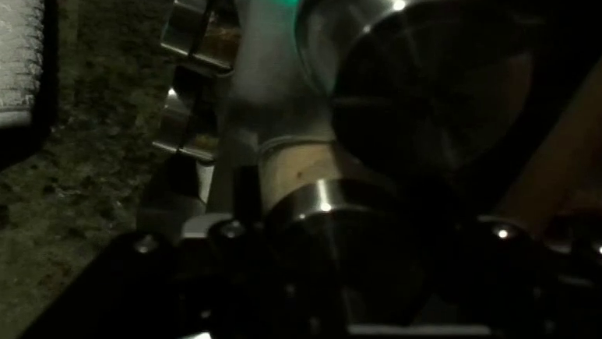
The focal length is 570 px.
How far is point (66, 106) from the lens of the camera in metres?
0.37

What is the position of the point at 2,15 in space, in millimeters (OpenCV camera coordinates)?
(-208, -108, 372)

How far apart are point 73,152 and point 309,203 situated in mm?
250

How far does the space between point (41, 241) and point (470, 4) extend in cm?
25.2

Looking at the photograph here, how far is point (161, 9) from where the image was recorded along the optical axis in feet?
1.61

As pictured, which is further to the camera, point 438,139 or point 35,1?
point 35,1

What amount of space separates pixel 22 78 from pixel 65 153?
53 millimetres

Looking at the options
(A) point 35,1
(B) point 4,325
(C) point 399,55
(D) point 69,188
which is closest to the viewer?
(C) point 399,55

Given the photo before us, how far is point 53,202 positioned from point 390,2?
0.25 metres

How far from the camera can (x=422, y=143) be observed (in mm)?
128

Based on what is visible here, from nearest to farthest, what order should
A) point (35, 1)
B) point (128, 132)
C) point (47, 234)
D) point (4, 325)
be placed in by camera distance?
point (4, 325) → point (47, 234) → point (128, 132) → point (35, 1)

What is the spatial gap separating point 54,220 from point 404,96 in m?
0.24

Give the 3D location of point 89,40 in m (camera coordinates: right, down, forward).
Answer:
(-0.167, -0.102, 0.429)

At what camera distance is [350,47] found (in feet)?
0.38

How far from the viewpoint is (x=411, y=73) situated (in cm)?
12.0

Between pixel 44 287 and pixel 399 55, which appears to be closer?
pixel 399 55

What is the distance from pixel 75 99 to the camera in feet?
1.23

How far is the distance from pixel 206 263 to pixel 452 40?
0.219 ft

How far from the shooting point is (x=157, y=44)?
0.45 meters

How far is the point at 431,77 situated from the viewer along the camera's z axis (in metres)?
0.12

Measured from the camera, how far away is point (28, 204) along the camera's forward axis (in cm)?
30.3

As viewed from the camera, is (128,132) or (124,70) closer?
(128,132)

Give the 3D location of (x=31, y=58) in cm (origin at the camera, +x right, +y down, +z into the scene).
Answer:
(-17.1, -7.0, 34.2)
